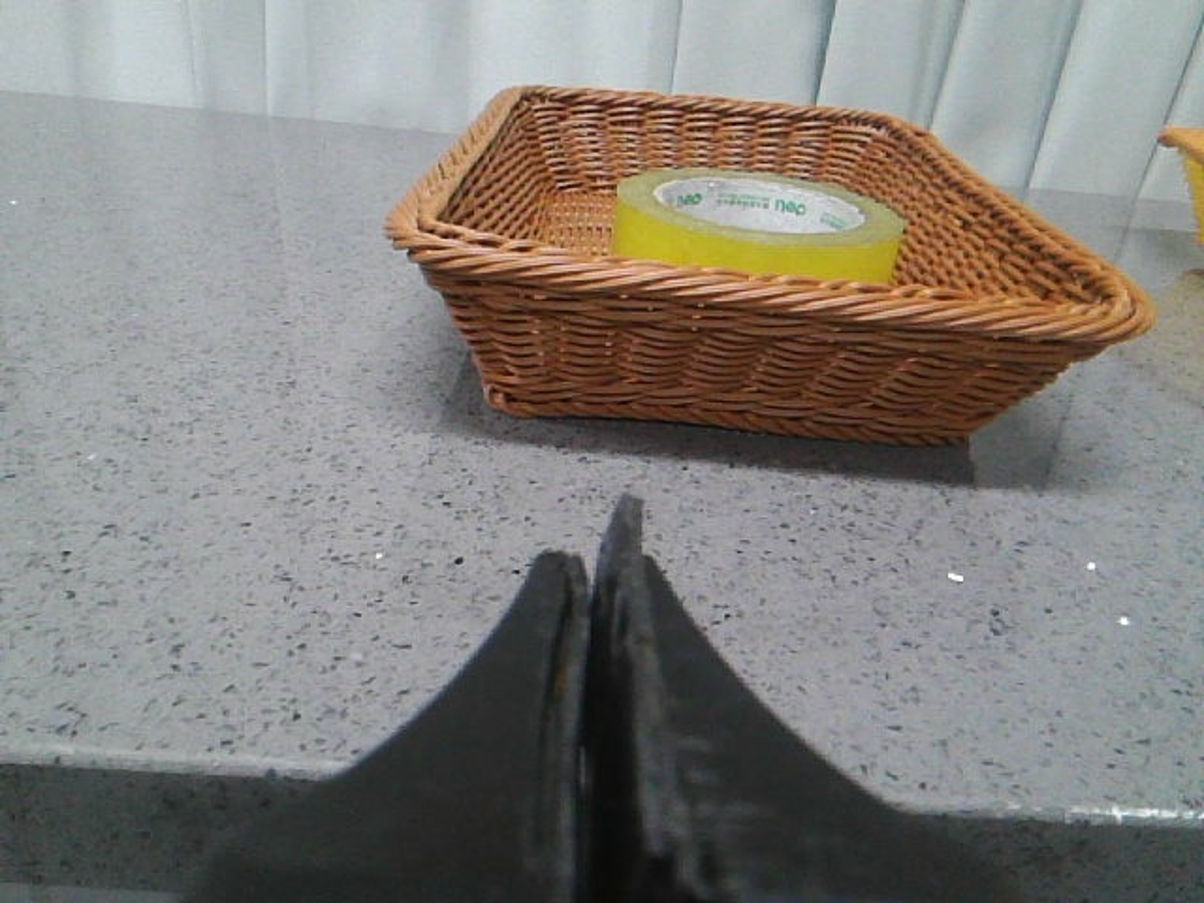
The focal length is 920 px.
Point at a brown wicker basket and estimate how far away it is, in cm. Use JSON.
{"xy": [755, 350], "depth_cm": 28.5}
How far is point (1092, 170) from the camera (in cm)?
76.1
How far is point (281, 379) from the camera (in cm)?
33.1
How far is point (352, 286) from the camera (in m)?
0.419
